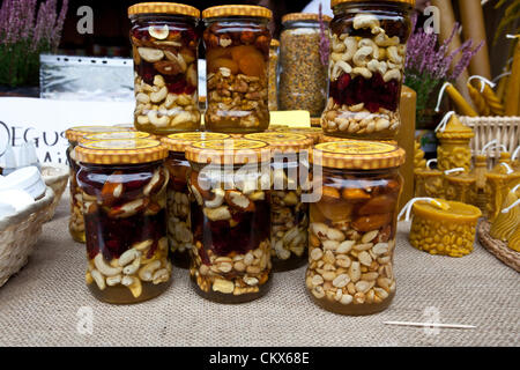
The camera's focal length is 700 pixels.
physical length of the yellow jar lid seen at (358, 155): 7 centimetres
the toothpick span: 7 centimetres
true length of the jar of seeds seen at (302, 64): 11 centimetres
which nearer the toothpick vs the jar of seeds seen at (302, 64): The toothpick
